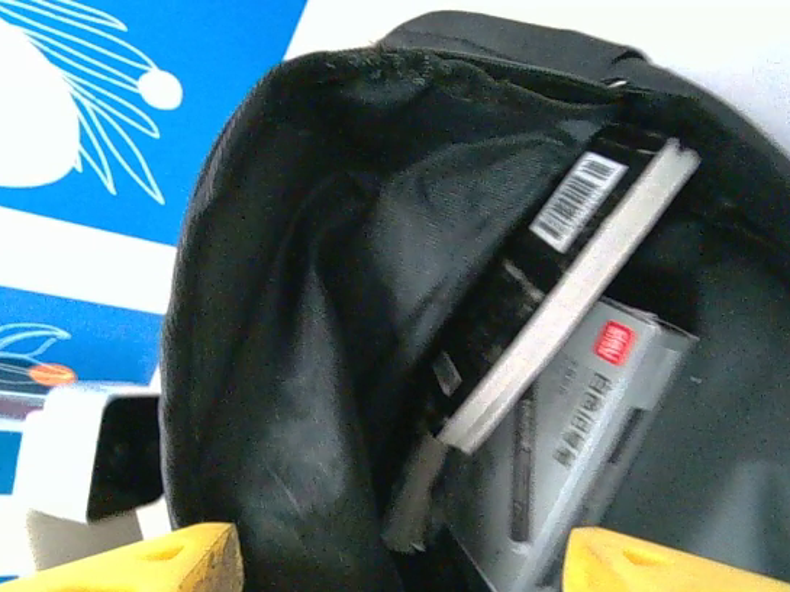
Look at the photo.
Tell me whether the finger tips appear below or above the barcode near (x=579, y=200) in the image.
Below
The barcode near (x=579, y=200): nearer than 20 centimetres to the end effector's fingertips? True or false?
True
